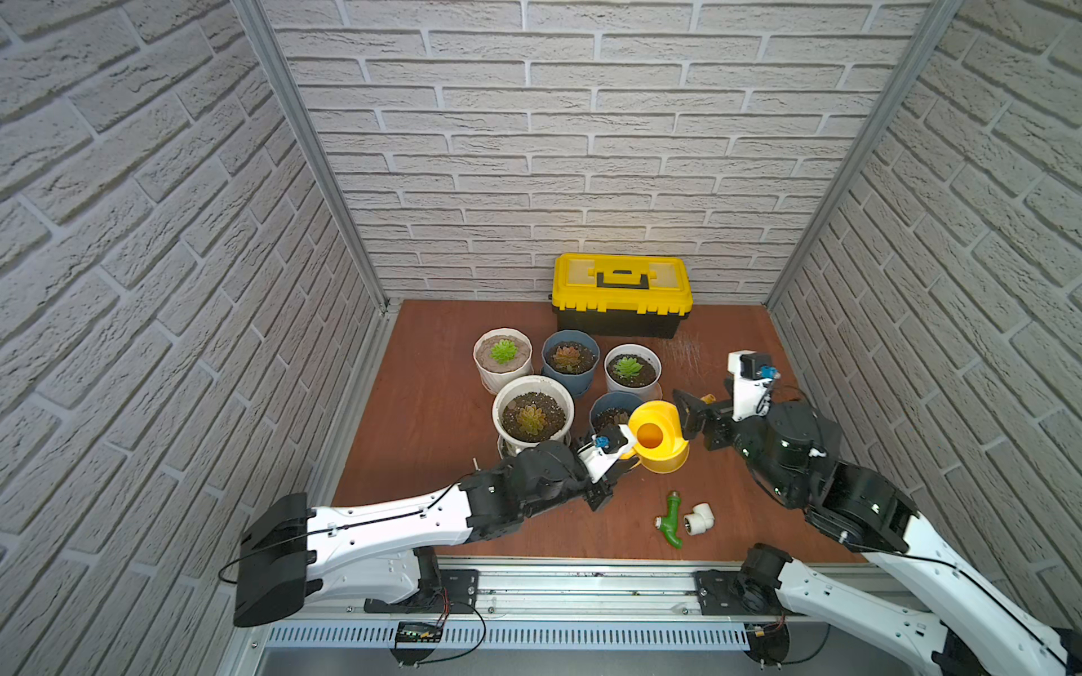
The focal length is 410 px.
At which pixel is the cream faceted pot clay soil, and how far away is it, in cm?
(501, 355), 95.2 cm
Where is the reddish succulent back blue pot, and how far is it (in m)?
(566, 357), 0.966 m
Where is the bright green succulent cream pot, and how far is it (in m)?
(504, 351), 0.953 m
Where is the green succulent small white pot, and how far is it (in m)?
(626, 367), 0.951 m
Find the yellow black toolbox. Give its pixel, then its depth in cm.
(616, 295), 101.9 cm
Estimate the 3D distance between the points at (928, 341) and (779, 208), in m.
0.46
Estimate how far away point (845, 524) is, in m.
0.43
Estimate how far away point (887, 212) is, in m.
0.83
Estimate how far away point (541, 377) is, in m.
0.89
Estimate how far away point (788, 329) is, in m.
1.19
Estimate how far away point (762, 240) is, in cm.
110.3
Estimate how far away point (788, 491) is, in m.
0.48
